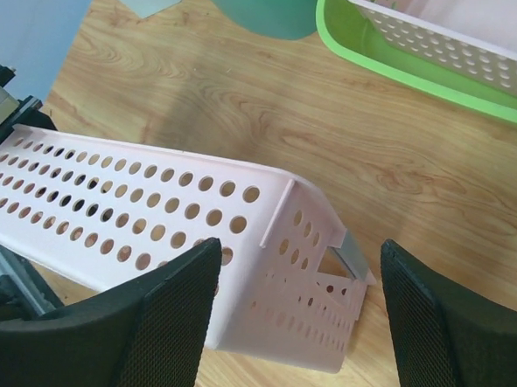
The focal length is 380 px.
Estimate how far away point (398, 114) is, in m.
0.368
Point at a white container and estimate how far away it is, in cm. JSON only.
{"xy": [95, 204], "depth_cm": 21.4}
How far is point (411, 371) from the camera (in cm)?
10.0
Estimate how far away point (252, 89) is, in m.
0.464
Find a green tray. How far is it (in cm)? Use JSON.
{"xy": [350, 38], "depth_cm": 36.6}
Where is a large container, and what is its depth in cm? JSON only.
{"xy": [275, 12], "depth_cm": 41.0}
